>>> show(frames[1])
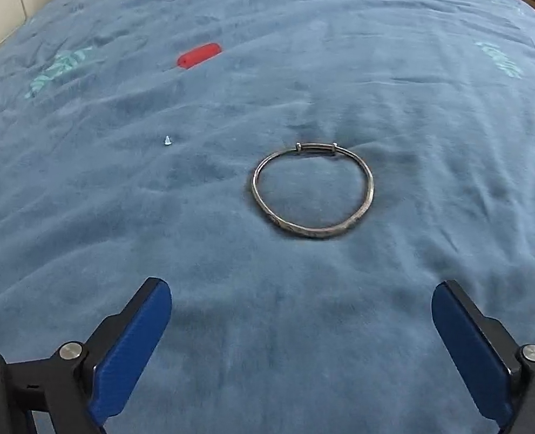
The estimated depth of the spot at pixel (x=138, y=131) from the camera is 22 centimetres.
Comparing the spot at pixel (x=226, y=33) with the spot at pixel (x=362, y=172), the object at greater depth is the spot at pixel (x=226, y=33).
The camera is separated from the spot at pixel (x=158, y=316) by 10 centimetres.
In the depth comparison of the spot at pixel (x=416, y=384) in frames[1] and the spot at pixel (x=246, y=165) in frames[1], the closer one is the spot at pixel (x=416, y=384) in frames[1].
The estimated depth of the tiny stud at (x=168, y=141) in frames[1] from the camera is 21 centimetres.
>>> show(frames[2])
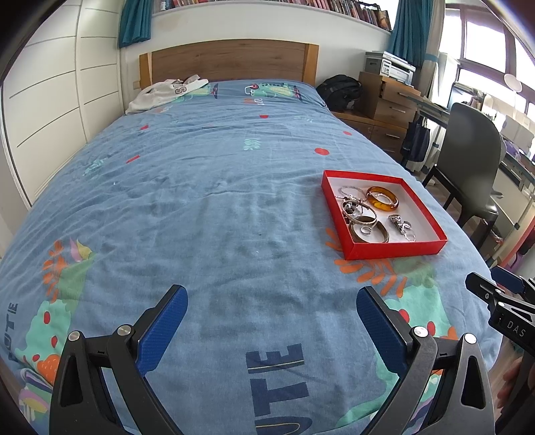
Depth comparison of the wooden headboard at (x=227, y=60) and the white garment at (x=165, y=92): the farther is the wooden headboard.
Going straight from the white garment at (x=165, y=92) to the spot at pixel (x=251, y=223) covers 136 centimetres.
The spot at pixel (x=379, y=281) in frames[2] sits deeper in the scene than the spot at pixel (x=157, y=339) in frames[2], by 18 centimetres.
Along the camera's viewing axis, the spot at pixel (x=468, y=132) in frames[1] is 21 centimetres out.
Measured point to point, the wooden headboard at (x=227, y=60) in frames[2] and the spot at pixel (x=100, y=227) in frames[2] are 166 centimetres apart.
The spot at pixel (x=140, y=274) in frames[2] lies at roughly 24 centimetres from the camera.
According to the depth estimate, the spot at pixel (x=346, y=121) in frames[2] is 143 centimetres from the camera.
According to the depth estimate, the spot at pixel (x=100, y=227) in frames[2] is 29 centimetres from the camera.
